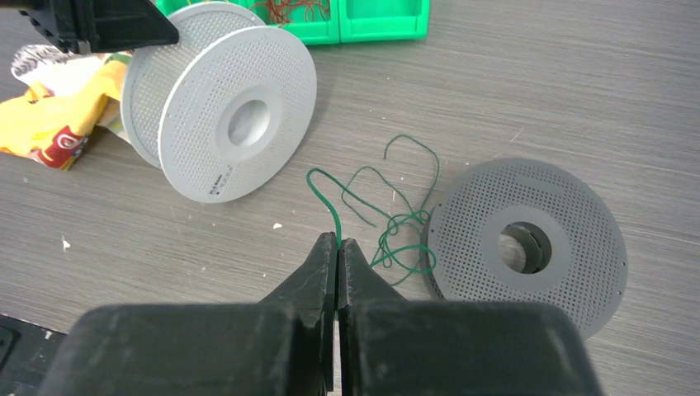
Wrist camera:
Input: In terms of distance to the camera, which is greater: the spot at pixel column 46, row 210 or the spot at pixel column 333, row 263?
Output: spot at pixel column 46, row 210
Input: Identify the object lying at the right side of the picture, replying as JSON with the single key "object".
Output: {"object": "grey spool"}
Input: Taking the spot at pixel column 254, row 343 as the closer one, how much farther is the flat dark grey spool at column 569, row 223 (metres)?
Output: 0.337
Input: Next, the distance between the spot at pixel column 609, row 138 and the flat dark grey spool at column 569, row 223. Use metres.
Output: 0.183
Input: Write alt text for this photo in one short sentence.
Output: A black gripper holds a green strand above a wooden surface with perforated spools, a green container and a yellow packet.
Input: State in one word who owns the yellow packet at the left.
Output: Unknown
